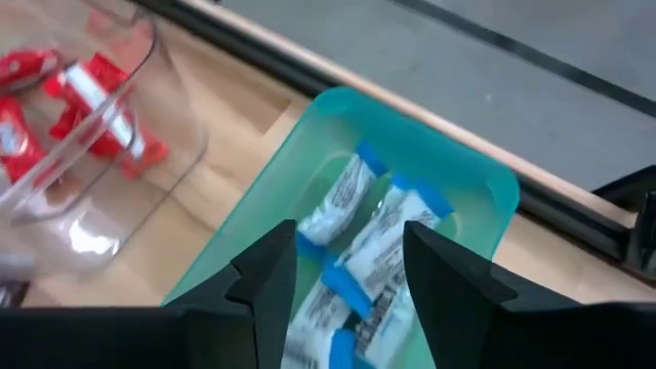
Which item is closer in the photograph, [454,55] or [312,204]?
[312,204]

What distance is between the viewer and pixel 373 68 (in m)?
1.463

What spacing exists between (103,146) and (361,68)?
52.70 inches

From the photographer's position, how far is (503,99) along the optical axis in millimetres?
1374

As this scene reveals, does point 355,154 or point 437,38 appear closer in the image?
point 355,154

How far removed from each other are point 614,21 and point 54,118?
2.043 meters

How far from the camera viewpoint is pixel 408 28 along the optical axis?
5.043ft

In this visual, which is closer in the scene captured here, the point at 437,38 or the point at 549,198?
the point at 549,198

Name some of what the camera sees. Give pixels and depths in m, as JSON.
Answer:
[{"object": "teal bin", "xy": [482, 195], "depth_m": 0.197}]

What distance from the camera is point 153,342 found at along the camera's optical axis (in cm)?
3.5

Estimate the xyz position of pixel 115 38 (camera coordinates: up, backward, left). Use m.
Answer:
(0.138, -0.317, 0.203)

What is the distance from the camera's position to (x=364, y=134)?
22.4 centimetres

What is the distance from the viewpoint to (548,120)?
1.326 metres

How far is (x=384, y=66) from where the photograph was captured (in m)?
1.464

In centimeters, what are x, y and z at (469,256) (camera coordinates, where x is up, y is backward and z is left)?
(-1.8, -8.0, -3.4)

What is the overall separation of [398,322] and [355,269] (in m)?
0.039

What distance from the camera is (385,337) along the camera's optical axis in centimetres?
19.1

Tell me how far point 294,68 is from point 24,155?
21.4 centimetres
